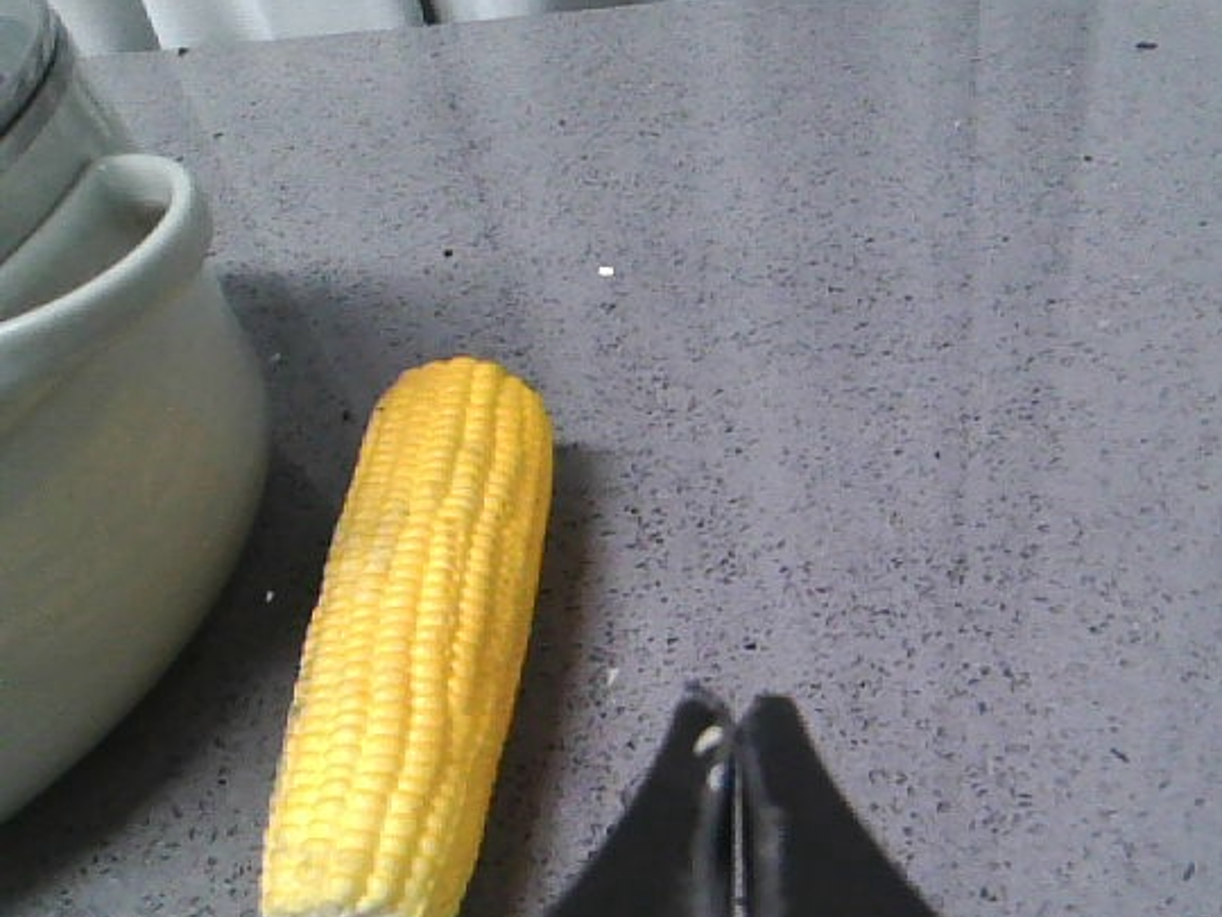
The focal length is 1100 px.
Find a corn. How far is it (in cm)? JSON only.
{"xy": [415, 646], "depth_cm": 23.5}
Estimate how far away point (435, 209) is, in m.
0.46
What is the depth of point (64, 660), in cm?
24.0
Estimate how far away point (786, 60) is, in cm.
53.0
